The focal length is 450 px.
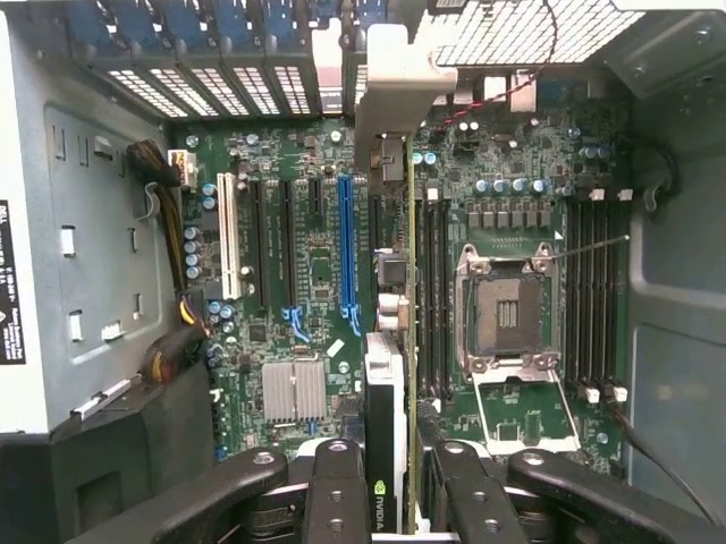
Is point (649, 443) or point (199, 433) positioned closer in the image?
point (199, 433)

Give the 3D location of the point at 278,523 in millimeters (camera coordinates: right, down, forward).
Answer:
(-18, 52, 94)

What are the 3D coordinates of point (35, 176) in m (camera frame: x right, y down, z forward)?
(-0.130, -0.041, 0.176)

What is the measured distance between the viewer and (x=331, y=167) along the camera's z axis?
31.4 centimetres

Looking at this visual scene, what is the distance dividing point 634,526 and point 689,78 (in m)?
0.25

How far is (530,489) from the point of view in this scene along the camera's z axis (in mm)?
94

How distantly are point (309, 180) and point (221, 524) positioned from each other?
25.2 cm

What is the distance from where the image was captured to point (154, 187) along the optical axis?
10.77 inches

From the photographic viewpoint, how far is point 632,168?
32.2 cm

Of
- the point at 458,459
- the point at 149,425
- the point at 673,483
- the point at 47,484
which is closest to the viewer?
the point at 458,459

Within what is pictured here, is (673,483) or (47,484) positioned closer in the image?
(47,484)

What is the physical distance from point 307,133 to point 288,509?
266mm

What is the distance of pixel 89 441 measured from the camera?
18.9 cm

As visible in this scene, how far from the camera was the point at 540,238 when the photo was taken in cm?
32.4

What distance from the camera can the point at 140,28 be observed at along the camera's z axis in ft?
0.62

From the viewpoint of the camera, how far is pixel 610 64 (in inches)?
10.48

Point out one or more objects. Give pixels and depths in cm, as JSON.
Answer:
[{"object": "green motherboard", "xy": [306, 295], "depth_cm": 32.2}, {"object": "gpu", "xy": [386, 392], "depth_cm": 12.6}, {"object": "processor socket", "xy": [507, 311], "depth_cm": 32.7}]
